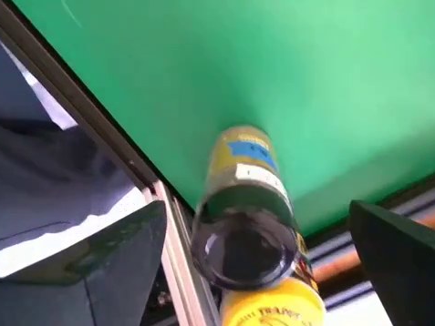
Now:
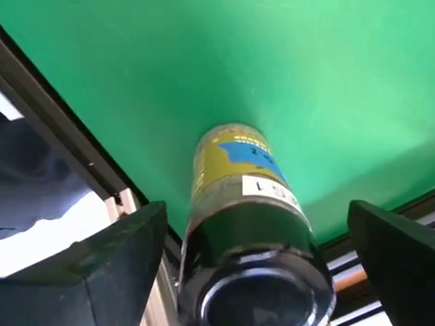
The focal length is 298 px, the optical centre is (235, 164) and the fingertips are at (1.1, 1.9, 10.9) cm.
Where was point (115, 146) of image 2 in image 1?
[147, 144]
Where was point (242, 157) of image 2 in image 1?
[241, 150]
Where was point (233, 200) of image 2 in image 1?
[230, 183]
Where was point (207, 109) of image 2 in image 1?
[220, 113]
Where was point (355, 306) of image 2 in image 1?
[347, 284]
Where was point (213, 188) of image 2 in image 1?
[218, 176]
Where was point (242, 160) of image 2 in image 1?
[240, 152]
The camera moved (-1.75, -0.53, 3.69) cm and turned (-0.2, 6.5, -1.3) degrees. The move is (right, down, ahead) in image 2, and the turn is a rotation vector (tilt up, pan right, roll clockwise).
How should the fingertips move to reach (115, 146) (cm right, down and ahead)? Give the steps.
Same point in image 1: (147, 144)
Lens distortion: small
Corrected for the turn = (147, 144) rotated by (0.2, -6.5, 1.3) degrees = (109, 140)
Parallax in x = 109 - 115 = -6 px, too small to triangulate
Depth ≈ 16.5 cm
Right of the camera = (x - centre x) × depth / focal length = (115 - 235) × 16.5 / 298 = -6.6 cm
Down from the camera = (y - centre y) × depth / focal length = (146 - 164) × 16.5 / 298 = -1.0 cm
Offset = (right, down, depth) - fingertips = (-6.6, -1.0, 16.5) - (1.1, 1.9, 10.9) = (-7.7, -2.9, 5.6) cm
Would closing now pinch that exact spot? no
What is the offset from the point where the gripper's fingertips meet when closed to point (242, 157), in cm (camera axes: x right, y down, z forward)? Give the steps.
Same point in image 1: (241, 150)
Lens distortion: small
Corrected for the turn = (241, 150) rotated by (0.2, -6.5, 1.3) degrees = (207, 149)
Parallax in x = 207 - 242 = -35 px
Pixels from centre = 207 - 235 = -28 px
Depth = (focal length × move right - pixels from centre × move ahead) / parallax = (298 × (-1.75) - (-28) × 3.69) / (-35) = (-521.5 - (-103.32)) / (-35) = -418.18 / (-35) = 11.9 cm
Right of the camera = (x - centre x) × depth / focal length = (242 - 235) × 11.9 / 298 = 0.3 cm
Down from the camera = (y - centre y) × depth / focal length = (157 - 164) × 11.9 / 298 = -0.3 cm
Offset = (right, down, depth) - fingertips = (0.3, -0.3, 11.9) - (1.1, 1.9, 10.9) = (-0.8, -2.2, 1.0) cm
Would closing now pinch that exact spot? no
